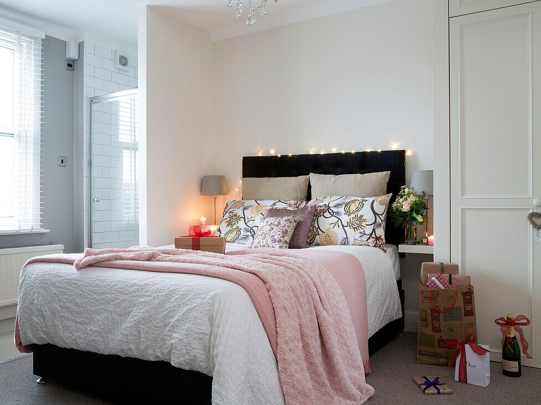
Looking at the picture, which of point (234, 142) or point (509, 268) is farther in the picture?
point (234, 142)

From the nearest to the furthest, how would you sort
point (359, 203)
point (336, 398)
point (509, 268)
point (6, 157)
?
1. point (336, 398)
2. point (509, 268)
3. point (359, 203)
4. point (6, 157)

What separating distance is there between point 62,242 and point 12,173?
2.79 feet

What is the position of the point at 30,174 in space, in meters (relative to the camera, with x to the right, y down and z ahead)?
(-2.30, -0.26, 4.40)

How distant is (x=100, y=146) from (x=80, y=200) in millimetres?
617

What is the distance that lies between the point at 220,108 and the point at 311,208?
5.94 ft

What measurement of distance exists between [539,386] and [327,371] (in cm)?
126

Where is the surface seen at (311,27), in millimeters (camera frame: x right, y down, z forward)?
(377, -1608, 4267)

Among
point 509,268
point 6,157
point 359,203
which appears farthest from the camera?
point 6,157

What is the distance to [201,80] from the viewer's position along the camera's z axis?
470cm

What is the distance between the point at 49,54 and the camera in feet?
15.1

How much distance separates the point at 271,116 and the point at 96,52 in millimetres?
2061

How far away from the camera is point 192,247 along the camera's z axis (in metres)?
2.74

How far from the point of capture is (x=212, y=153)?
15.9 ft

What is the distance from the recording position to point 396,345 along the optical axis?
3254 mm

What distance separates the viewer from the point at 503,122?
289 cm

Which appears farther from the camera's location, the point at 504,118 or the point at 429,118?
the point at 429,118

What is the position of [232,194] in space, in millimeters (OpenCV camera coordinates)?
(-388, -79, 4731)

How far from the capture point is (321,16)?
4.21m

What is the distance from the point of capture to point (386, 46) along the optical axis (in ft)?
12.8

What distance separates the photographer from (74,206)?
480 centimetres

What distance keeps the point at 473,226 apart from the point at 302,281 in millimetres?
1400

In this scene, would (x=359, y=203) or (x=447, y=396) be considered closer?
(x=447, y=396)
